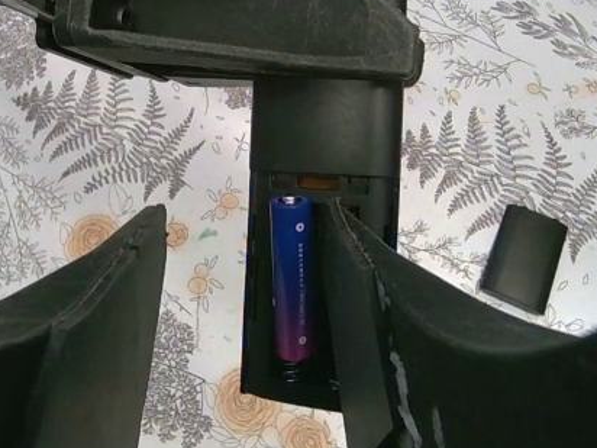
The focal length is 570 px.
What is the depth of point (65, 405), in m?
0.069
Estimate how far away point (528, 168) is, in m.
0.385
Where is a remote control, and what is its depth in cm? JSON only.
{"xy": [325, 128], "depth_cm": 14.3}
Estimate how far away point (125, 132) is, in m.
0.423
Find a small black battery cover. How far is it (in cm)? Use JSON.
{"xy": [525, 258], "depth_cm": 35.7}
